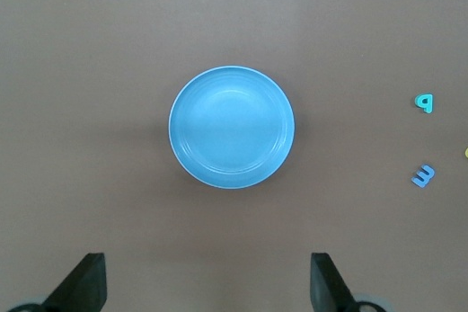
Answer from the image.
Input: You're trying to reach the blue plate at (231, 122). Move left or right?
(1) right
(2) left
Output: (1)
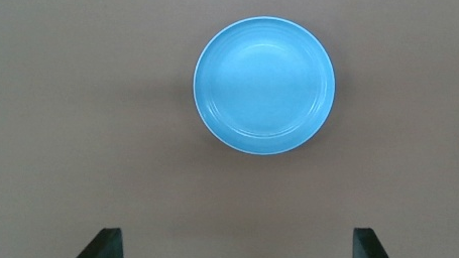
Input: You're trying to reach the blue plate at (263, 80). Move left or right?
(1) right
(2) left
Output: (1)
